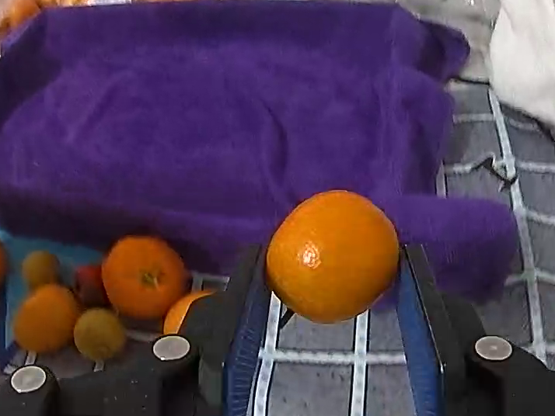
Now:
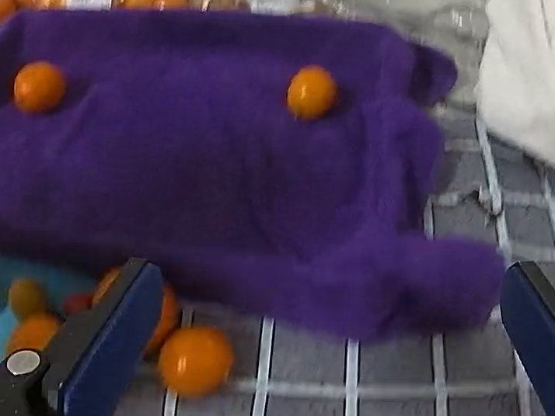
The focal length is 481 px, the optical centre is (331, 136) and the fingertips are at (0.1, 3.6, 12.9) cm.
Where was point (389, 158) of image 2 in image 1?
[399, 125]
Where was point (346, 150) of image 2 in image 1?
[358, 122]
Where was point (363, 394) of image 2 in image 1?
[373, 361]
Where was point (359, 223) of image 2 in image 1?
[370, 190]
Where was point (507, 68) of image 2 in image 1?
[516, 38]
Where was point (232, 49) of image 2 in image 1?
[247, 34]
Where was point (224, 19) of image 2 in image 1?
[237, 6]
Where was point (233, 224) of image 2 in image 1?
[246, 196]
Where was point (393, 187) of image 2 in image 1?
[404, 154]
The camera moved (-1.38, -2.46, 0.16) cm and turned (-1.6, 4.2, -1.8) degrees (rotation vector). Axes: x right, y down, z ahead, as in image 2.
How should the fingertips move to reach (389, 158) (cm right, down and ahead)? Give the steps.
Same point in image 1: (399, 125)
Lens distortion: small
With the camera's turn undone = (399, 125) rotated by (1.6, -4.2, 1.8) degrees = (364, 113)
Shift in y = 113 - 158 = -45 px
Pixels from centre = 113 - 136 = -23 px
Depth = (focal length · move down - pixels from centre · move ahead) / shift = (481 · (-2.46) - (-23) · 0.16) / (-45) = (-1183.26 - (-3.68)) / (-45) = -1179.58 / (-45) = 26.2 cm
Right of the camera = (x - centre x) · depth / focal length = (389 - 331) · 26.2 / 481 = 3.2 cm
Down from the camera = (y - centre y) · depth / focal length = (158 - 136) · 26.2 / 481 = 1.2 cm
Offset = (right, down, depth) - fingertips = (3.2, 1.2, 26.2) - (0.1, 3.6, 12.9) = (3.1, -2.4, 13.3) cm
Between the fingers? no
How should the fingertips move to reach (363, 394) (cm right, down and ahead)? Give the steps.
Same point in image 1: (373, 361)
Lens distortion: too large to triangulate
Depth by eye ≈ 20.1 cm
Right of the camera ≈ 1.5 cm
Down from the camera ≈ 12.1 cm
Offset = (right, down, depth) - fingertips = (1.5, 12.1, 20.1) - (0.1, 3.6, 12.9) = (1.4, 8.5, 7.2) cm
Between the fingers? no
